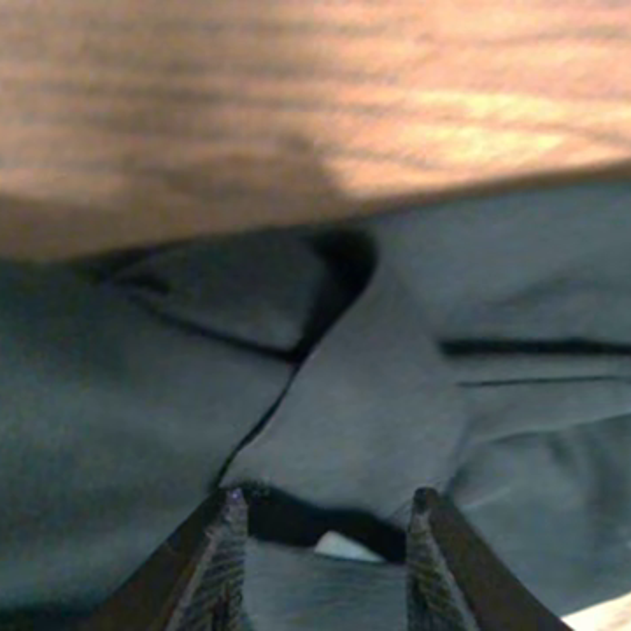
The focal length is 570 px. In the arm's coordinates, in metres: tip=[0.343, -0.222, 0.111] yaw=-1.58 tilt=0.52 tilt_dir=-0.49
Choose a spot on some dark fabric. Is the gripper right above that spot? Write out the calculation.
Dark fabric: at (11, 409)
Going straight down, the gripper lands at: (236, 410)
Error right in the image ~ -0.074 m
Error up in the image ~ 0.001 m
Image right, in the arm's axes = (cos(yaw), sin(yaw)) = (cos(-1.58), sin(-1.58)) = (-0.009, -1.000)
Image up, in the arm's axes = (-sin(yaw), cos(yaw)) = (1.000, -0.009)
Move = error right * image right + error up * image up = -0.074 * (-0.009, -1.000) + 0.001 * (1.000, -0.009) = (0.002, 0.074) m
Target = tip + move = (0.343, -0.222) + (0.002, 0.074) = (0.345, -0.148) m
Length of the move = sqrt(0.002**2 + 0.074**2) = 0.074 m
Lined up (within 0.02 m)? 0.074 >= 0.02, so no
